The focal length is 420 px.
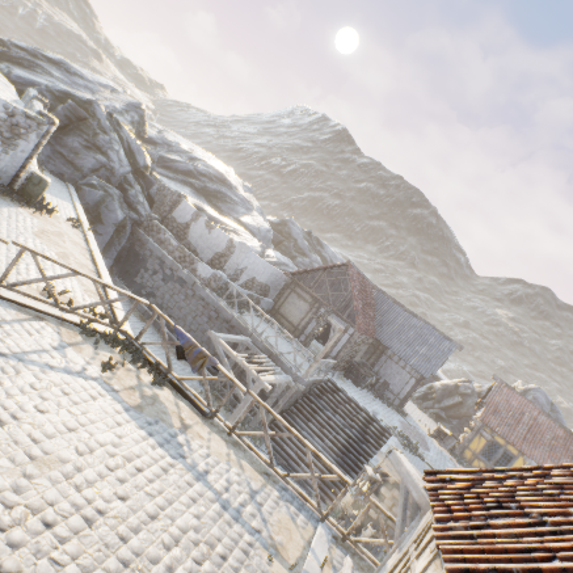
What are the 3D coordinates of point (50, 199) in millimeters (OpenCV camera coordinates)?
(-10316, -3814, 18321)

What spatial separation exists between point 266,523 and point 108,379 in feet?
14.5

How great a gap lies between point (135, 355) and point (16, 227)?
6440 mm

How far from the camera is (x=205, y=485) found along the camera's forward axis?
326 inches

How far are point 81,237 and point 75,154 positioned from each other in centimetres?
991

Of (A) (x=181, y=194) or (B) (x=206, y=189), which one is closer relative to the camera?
(A) (x=181, y=194)

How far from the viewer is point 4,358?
301 inches

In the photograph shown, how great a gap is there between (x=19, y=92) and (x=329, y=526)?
28.5m

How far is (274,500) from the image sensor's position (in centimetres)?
941

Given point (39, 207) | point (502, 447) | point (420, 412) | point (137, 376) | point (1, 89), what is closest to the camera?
point (137, 376)

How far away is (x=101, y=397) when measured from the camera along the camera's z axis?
851 cm

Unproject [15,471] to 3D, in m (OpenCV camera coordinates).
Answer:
(-3.68, 2.50, 5.86)

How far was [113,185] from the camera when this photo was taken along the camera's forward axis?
24.5 metres

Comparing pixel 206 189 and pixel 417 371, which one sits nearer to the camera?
pixel 417 371

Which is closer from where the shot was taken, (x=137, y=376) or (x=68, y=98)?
(x=137, y=376)

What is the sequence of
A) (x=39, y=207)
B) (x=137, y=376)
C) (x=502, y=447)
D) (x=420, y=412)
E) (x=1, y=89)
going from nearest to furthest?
(x=137, y=376) < (x=39, y=207) < (x=1, y=89) < (x=502, y=447) < (x=420, y=412)

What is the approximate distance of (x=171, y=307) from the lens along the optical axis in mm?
23136

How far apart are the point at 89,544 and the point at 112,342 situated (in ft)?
17.8

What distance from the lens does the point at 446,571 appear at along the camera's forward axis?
4351 millimetres

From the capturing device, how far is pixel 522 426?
26.7 metres

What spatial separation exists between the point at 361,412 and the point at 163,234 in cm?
1506

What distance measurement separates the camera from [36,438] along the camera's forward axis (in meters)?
6.57

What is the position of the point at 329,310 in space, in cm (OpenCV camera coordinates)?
(263, 138, 2539)
